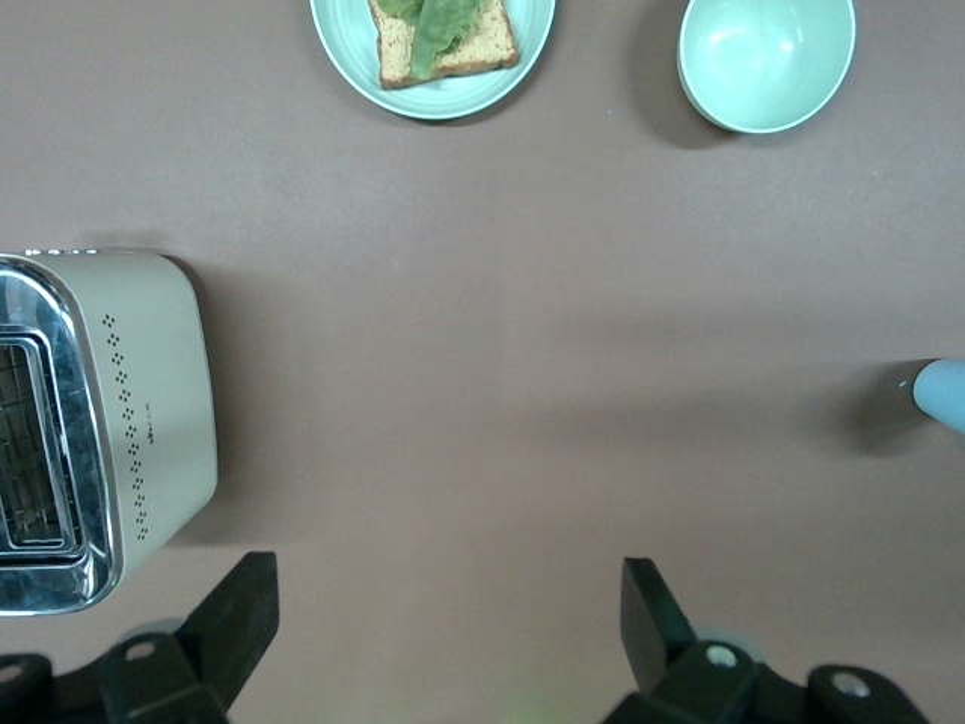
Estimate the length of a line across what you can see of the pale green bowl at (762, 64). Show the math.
Actual span: about 13.1 cm
Opposite edges: (679, 66), (848, 66)
Span in pixels = 848 - 679 = 169 px
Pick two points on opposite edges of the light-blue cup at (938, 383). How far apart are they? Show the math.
Actual span: about 5.6 cm
Opposite edges: (938, 361), (938, 420)
Span in pixels = 420 - 361 = 59 px
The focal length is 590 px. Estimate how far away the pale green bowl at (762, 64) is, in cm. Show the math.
Distance from the camera = focal length * actual span / span in pixels = 590 * 13.1 / 169 = 45.7 cm
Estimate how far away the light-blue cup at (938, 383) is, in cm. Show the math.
Distance from the camera = focal length * actual span / span in pixels = 590 * 5.6 / 59 = 56.0 cm
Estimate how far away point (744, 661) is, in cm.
10.3
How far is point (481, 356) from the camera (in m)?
0.551
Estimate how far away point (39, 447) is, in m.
0.402
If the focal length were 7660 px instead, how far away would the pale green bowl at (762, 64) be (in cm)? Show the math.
Distance from the camera = focal length * actual span / span in pixels = 7660 * 13.1 / 169 = 593.8 cm
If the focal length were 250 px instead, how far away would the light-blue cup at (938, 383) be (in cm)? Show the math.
Distance from the camera = focal length * actual span / span in pixels = 250 * 5.6 / 59 = 23.7 cm
